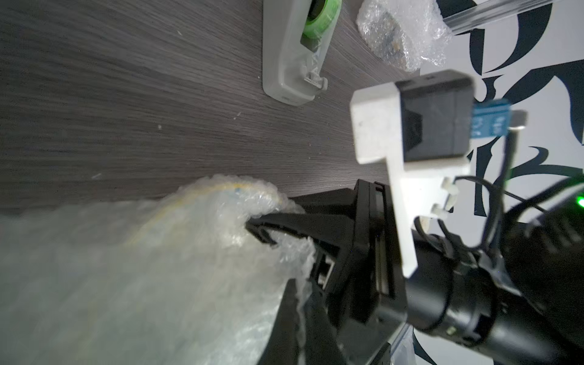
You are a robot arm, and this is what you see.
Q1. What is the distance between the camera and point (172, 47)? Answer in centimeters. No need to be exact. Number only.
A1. 14

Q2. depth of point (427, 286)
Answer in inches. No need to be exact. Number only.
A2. 5

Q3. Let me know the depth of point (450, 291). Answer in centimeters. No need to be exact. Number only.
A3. 11

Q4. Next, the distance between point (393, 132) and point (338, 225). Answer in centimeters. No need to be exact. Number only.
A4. 6

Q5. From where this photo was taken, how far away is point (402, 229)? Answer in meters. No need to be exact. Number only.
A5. 0.10

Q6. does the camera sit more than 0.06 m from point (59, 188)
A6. Yes.

